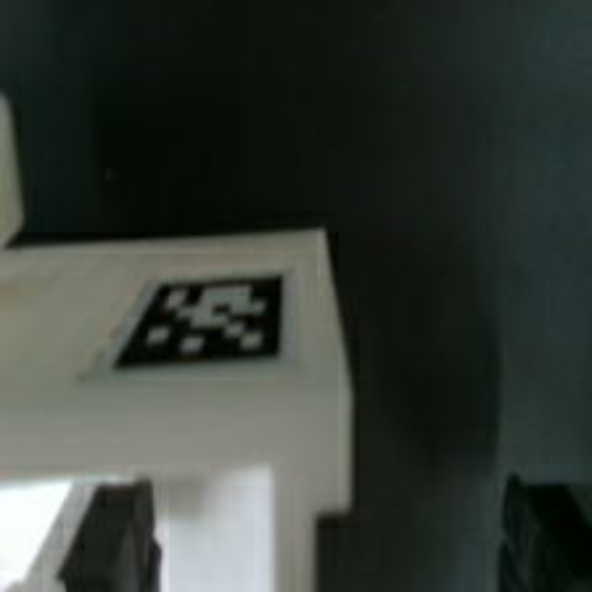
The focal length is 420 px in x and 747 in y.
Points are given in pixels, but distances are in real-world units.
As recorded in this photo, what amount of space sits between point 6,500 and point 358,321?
0.081 meters

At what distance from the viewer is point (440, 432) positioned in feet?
0.303

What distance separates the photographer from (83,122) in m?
0.080

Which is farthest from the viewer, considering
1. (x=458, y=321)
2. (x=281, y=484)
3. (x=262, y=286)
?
(x=458, y=321)

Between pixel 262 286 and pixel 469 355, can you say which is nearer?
pixel 262 286

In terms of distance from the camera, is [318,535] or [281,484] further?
[318,535]

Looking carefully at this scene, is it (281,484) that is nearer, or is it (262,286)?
(281,484)

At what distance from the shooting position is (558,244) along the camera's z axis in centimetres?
8.6

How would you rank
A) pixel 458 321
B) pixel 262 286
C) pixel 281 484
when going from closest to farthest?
pixel 281 484, pixel 262 286, pixel 458 321

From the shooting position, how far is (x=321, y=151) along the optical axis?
3.24 inches

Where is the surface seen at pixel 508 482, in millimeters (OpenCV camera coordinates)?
(46, 24, 93)

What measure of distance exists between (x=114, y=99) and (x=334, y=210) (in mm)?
44

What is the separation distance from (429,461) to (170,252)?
0.200 ft

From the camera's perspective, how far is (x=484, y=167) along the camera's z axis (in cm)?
8.3

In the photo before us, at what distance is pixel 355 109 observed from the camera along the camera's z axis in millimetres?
81

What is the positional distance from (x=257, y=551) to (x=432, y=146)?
0.062 meters

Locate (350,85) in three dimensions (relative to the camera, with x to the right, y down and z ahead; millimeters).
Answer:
(10, -22, 80)

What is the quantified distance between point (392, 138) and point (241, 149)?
0.030 meters

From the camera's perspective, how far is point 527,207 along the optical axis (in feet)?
0.278

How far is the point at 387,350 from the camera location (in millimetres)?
89

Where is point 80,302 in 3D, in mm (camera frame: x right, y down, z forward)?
(-33, 1, 63)

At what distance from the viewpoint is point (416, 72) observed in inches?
3.16
